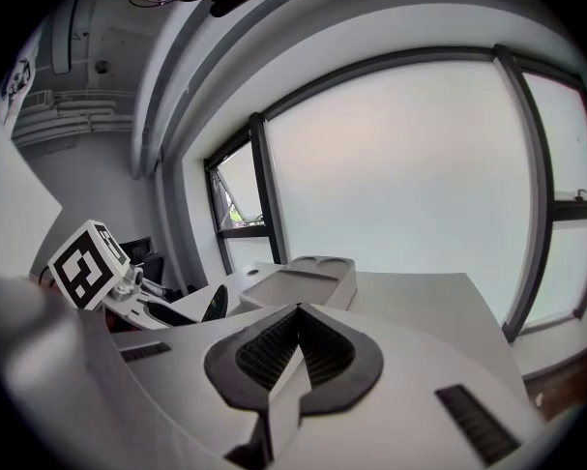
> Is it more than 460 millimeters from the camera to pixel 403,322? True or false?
false
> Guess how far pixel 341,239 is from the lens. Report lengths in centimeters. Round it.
85 centimeters
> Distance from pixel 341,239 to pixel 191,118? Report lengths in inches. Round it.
64 inches
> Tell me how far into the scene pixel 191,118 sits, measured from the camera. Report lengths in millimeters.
960 millimeters
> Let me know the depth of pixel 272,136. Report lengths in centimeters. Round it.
95 centimeters
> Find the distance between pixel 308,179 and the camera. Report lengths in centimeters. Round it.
88 centimeters
